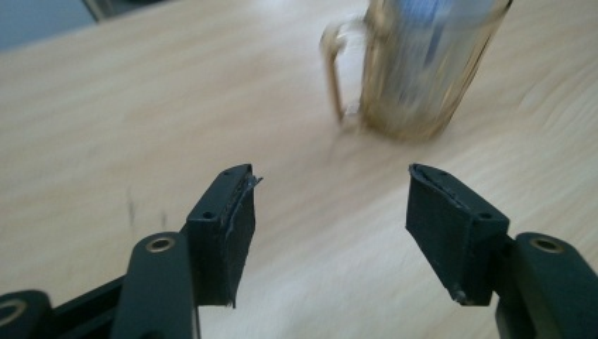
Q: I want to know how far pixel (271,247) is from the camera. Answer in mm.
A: 197 mm
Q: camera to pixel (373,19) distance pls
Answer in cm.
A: 18.8 cm
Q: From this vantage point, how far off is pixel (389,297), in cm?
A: 17.5 cm
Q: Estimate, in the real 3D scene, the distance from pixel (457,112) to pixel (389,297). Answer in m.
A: 0.162 m
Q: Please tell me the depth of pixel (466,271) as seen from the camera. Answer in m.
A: 0.074 m
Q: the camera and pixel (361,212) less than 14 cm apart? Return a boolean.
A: False
